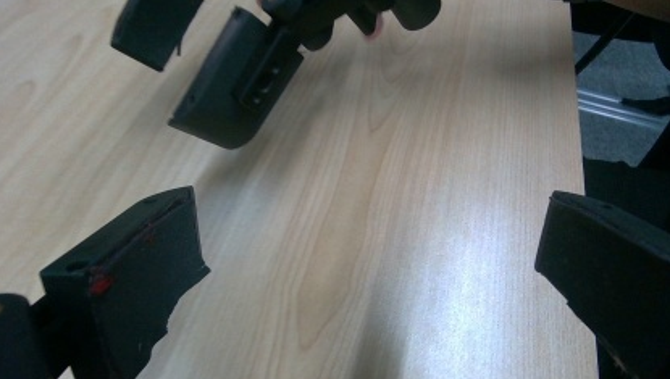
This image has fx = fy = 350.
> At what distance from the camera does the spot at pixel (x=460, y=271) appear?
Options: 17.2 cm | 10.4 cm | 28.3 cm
17.2 cm
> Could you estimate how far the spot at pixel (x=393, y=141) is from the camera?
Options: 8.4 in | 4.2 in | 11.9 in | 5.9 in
8.4 in
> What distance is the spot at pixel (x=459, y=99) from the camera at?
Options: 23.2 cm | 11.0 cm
23.2 cm
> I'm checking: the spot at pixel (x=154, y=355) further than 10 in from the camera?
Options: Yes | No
No
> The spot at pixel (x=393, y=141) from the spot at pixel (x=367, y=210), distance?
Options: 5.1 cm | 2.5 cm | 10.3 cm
5.1 cm
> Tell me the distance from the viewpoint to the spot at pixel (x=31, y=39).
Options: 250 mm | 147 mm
250 mm
